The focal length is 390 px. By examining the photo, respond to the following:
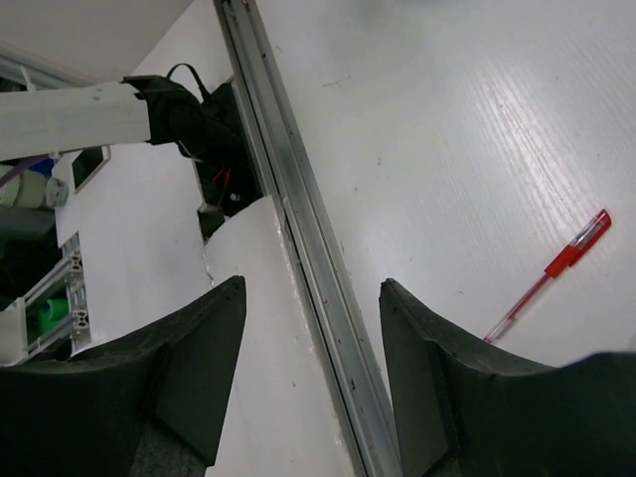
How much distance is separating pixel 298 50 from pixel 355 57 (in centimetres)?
9.5

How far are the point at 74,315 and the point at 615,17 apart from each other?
0.899m

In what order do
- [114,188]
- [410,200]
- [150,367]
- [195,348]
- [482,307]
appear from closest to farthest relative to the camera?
[150,367], [195,348], [482,307], [410,200], [114,188]

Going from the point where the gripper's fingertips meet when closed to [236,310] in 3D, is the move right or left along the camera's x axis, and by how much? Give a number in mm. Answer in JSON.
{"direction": "left", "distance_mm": 25}

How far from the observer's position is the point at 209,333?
10.5cm

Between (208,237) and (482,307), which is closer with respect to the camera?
(482,307)

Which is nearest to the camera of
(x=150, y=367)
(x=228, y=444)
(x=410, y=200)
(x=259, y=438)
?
(x=150, y=367)

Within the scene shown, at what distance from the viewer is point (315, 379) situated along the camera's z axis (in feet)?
1.437

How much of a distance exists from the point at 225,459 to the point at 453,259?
1.297 ft

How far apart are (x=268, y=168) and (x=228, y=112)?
119 mm

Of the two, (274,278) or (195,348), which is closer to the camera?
(195,348)

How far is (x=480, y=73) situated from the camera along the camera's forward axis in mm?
376

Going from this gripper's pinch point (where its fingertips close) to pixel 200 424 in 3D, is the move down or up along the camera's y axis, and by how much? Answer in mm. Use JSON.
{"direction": "down", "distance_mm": 29}

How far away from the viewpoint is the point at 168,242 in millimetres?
631

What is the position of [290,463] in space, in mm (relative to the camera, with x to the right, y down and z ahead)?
(-41, 262, 445)

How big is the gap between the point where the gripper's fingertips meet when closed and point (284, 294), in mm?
336

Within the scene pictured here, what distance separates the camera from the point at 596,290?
305 millimetres

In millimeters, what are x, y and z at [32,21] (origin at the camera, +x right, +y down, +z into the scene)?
(-463, -337, 608)

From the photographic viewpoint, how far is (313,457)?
1.407 feet

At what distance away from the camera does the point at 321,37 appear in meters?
0.496

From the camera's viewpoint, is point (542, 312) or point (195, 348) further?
point (542, 312)

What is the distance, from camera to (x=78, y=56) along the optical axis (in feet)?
2.236

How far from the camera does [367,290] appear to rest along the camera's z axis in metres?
0.421

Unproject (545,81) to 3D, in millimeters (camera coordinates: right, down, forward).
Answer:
(194, -137, 343)

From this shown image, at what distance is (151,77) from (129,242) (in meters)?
0.337

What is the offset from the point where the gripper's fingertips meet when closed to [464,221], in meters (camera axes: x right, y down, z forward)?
(0.137, -0.033, 0.221)

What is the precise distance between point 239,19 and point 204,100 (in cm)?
14.1
